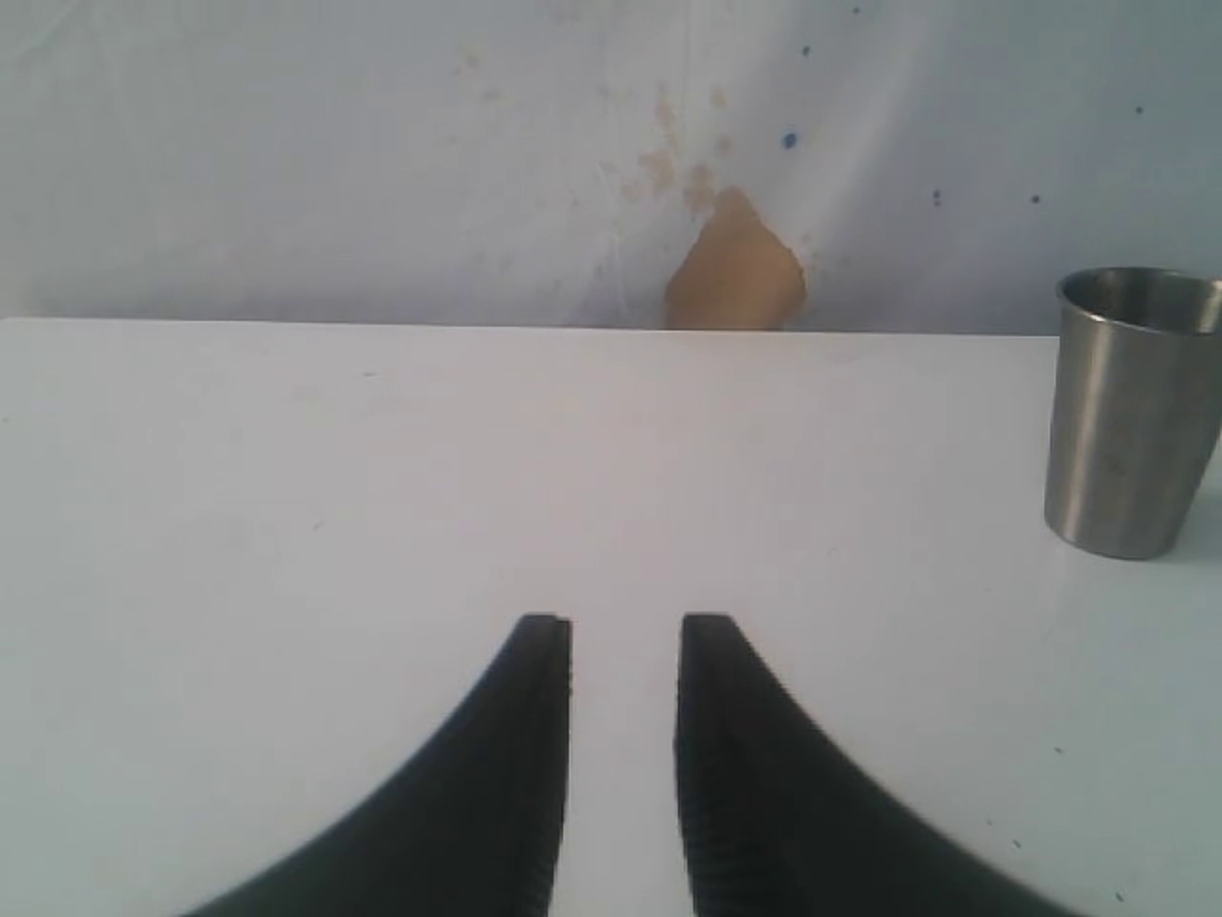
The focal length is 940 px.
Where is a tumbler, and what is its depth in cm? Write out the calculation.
Location: (1131, 409)
Opposite edges: (1127, 558), (1144, 268)
Size in the image = √((1144 - 1127)² + (558 - 268)²) = 290 px
Actual size ≈ 14.0 cm
Distance = focal length × actual size / size in the image = 940 × 14.0 / 290 = 45.4 cm
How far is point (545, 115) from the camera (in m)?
0.68
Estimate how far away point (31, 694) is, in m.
0.38
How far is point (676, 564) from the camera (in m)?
0.45
